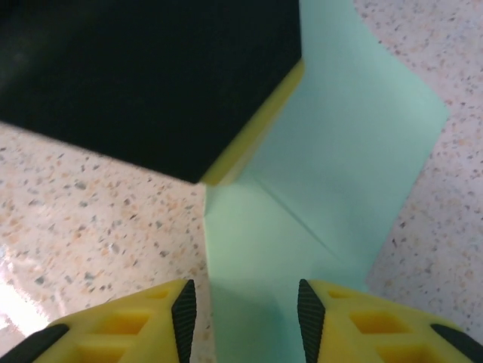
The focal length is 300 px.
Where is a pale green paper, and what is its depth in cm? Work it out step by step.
Location: (312, 207)
Edges: (249, 164), (387, 232)
Size in pixels = √((387 − 249)² + (232 − 164)²) = 154 px
Actual size ≈ 7.5 cm
Distance from the camera = focal length × actual size ÷ size in pixels = 300 × 7.5 ÷ 154 = 14.6 cm
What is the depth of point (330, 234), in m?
0.139
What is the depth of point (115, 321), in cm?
6.9
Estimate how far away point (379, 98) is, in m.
0.160
